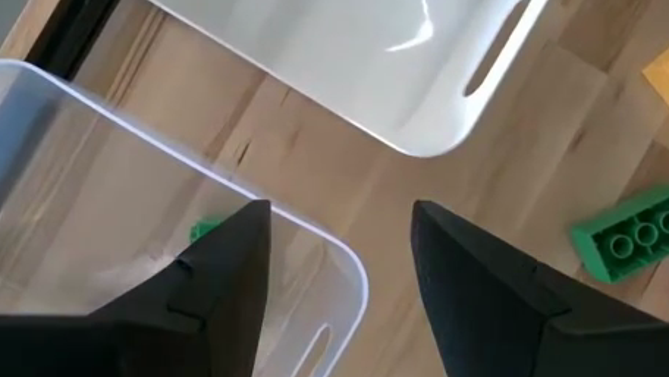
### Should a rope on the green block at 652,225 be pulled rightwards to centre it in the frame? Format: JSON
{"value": "no"}

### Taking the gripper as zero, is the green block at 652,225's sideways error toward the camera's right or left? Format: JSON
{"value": "right"}

